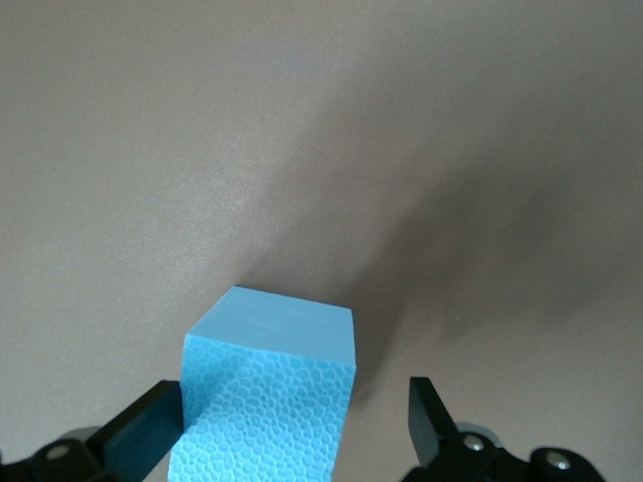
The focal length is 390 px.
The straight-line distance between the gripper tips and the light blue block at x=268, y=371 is 3.5 centimeters.
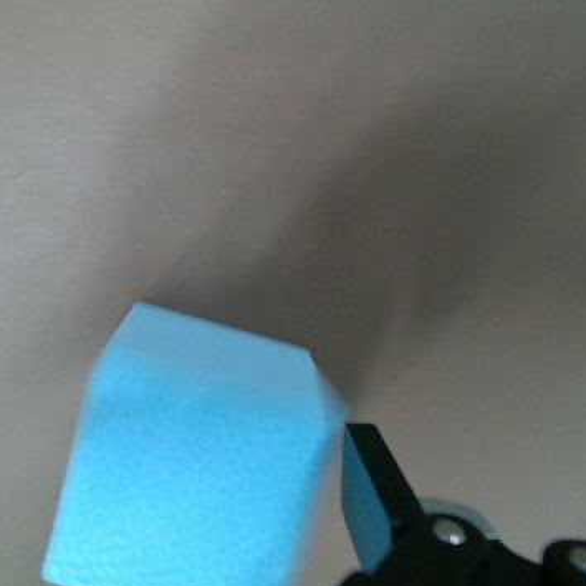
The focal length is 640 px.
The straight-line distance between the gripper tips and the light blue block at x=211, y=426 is 1.9 centimeters.
